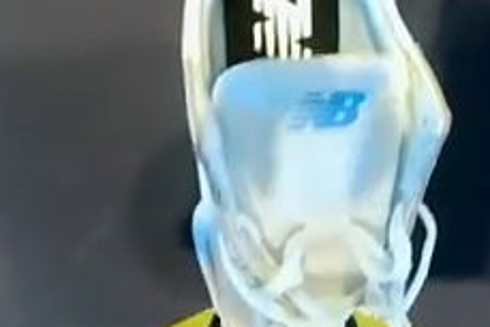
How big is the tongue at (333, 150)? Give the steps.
Real size: about 6.1 cm
Edges: (221, 157), (400, 146)
Size in the image = sqrt((400 - 221)^2 + (157 - 146)^2) = 179 px
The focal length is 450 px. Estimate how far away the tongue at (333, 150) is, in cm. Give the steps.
Distance from the camera = focal length * real size / size in the image = 450 * 6.1 / 179 = 15.3 cm
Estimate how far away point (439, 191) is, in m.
0.27
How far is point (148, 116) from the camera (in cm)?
25.4
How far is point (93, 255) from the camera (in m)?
0.26
